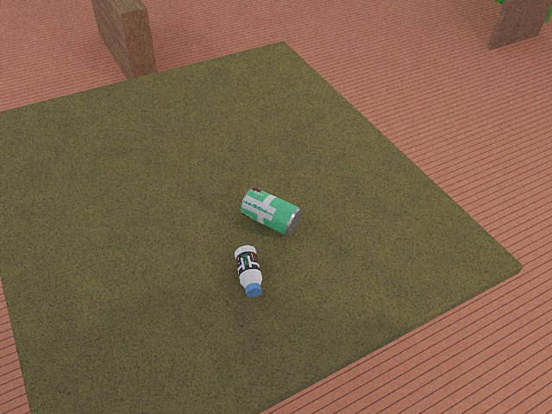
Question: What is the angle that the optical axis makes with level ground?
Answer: 47 degrees

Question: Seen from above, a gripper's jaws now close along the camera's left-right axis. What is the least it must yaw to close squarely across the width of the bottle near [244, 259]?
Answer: 15 degrees

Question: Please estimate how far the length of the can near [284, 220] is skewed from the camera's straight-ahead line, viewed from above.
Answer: 61 degrees

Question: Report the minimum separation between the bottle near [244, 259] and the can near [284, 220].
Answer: 6.9 cm

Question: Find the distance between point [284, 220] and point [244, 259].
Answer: 12.3 cm

